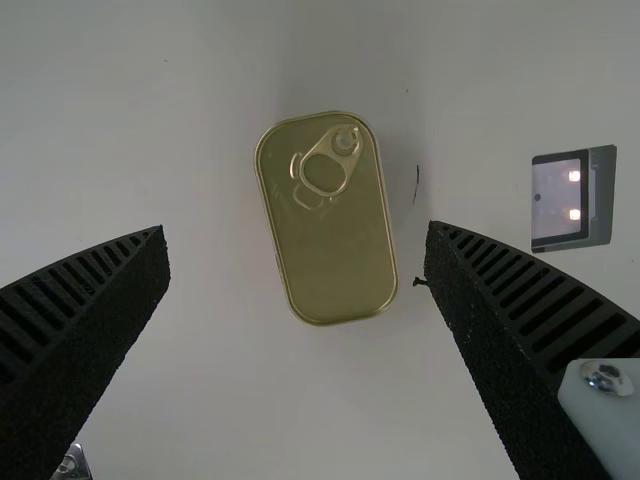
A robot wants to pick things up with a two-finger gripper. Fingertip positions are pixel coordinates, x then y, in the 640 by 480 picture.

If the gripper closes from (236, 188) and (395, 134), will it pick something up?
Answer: Yes

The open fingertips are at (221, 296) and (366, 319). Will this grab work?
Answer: No

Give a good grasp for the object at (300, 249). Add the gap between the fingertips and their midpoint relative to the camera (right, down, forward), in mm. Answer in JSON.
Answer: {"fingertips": [[255, 229], [399, 200]], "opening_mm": 80, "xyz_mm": [3, -13, 215]}

